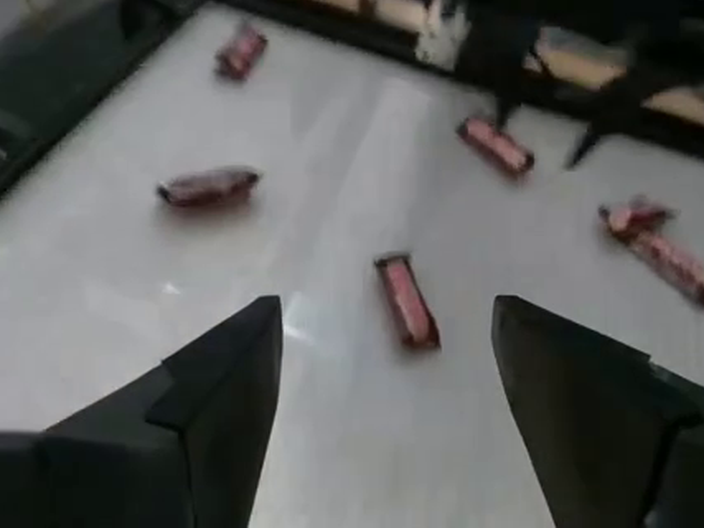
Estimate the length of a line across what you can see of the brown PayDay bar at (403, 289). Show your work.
Physical span ≈ 8.3 cm
Edges: (392, 254), (423, 346)
Span in pixels = √((423 − 392)² + (346 − 254)²) = 97 px
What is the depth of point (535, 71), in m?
0.706
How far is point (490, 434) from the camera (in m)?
0.389
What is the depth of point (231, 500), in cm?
7.4
